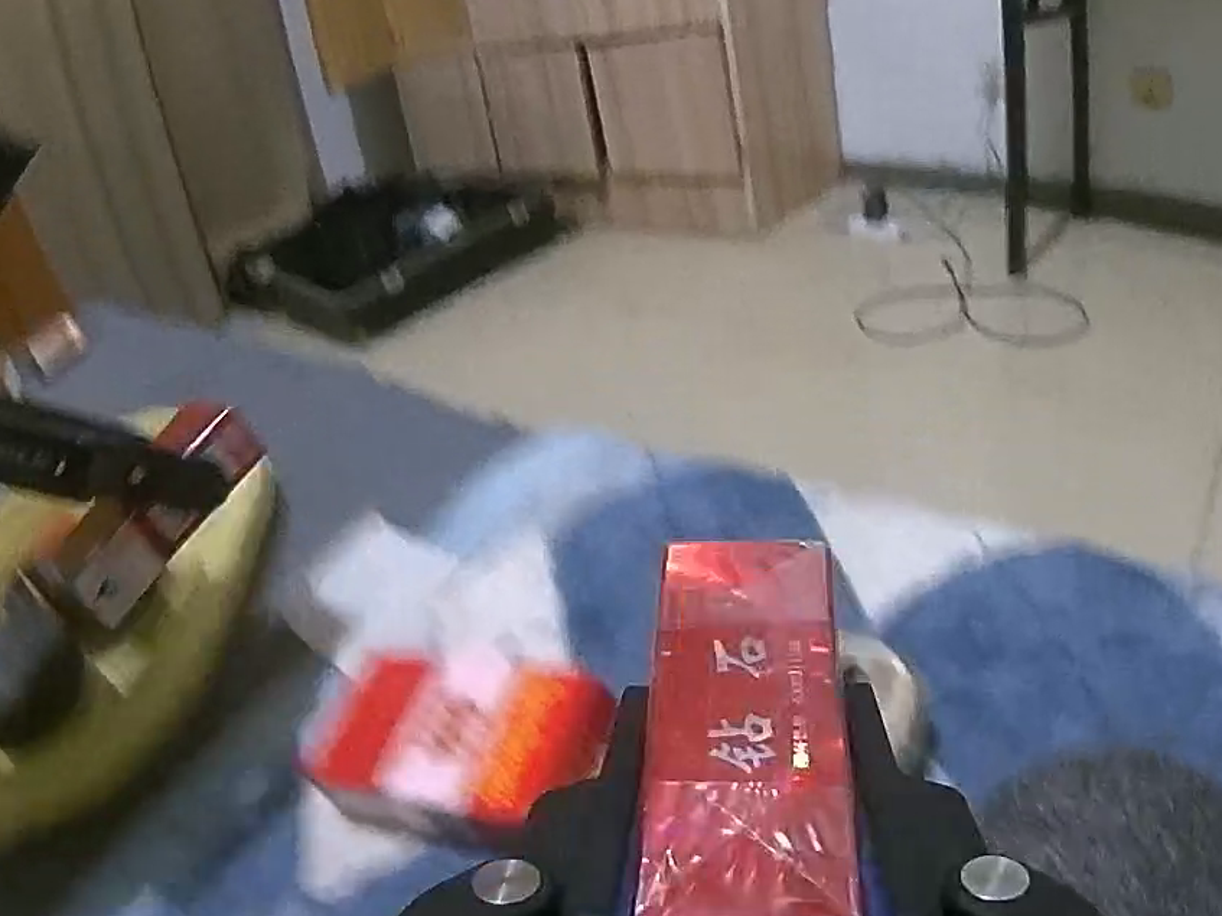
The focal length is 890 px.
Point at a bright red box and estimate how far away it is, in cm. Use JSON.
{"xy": [749, 913], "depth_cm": 7.9}
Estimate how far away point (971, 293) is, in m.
1.526
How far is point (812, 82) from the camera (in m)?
1.869
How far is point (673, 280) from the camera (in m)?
1.723
